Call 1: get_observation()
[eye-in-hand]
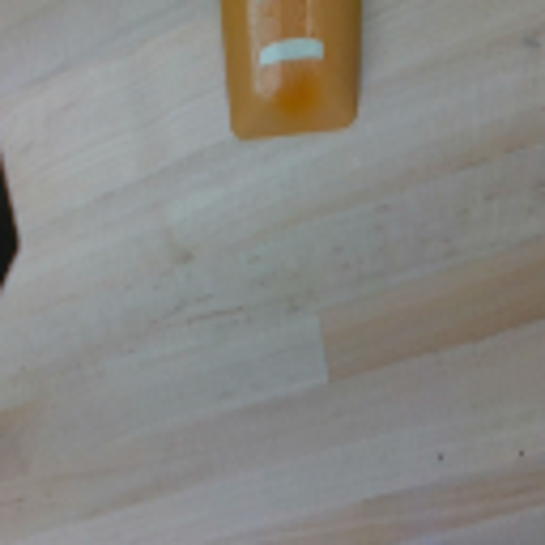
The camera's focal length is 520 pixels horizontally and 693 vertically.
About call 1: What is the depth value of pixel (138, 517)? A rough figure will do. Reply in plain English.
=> Pixel (138, 517) sits about 31 cm away.
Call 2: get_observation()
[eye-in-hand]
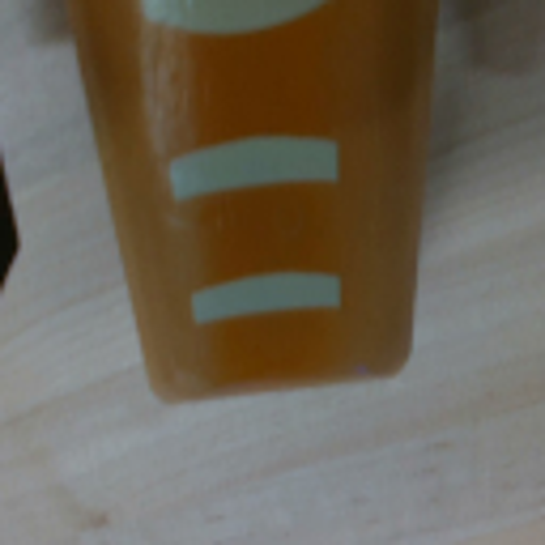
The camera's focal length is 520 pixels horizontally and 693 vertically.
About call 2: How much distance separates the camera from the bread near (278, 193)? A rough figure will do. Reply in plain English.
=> It's about 7 cm away.
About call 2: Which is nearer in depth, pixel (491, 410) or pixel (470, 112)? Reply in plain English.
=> Pixel (470, 112), it seems.
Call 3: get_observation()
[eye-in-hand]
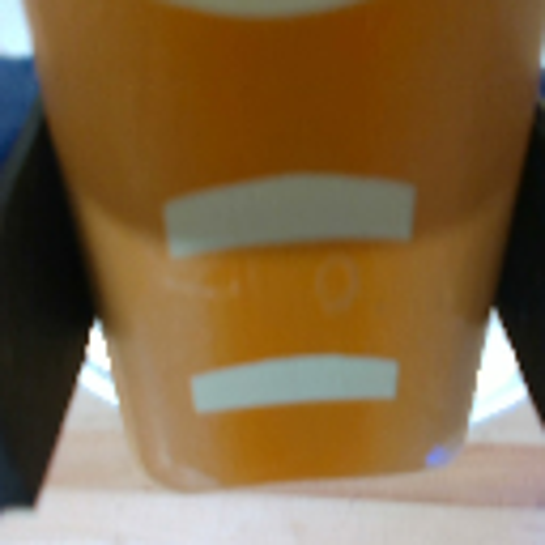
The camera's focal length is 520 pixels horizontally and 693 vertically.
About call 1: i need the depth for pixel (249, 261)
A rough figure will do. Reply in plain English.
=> Roughly 24 cm from the viewpoint.
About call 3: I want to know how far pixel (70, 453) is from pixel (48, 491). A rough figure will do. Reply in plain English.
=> About 3 cm, straight-line.
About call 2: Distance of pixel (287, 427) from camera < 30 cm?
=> yes
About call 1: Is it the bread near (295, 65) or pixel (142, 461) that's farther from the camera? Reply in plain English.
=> Pixel (142, 461) is the more distant one.
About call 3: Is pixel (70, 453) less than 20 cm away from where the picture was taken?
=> no
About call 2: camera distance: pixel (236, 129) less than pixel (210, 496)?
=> yes
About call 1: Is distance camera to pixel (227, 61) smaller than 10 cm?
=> no
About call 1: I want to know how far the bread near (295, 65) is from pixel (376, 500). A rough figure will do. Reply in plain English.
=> My estimate is 21 cm.
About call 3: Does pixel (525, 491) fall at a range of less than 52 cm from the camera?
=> yes
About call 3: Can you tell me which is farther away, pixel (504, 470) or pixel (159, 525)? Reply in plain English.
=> Pixel (159, 525) is deeper.
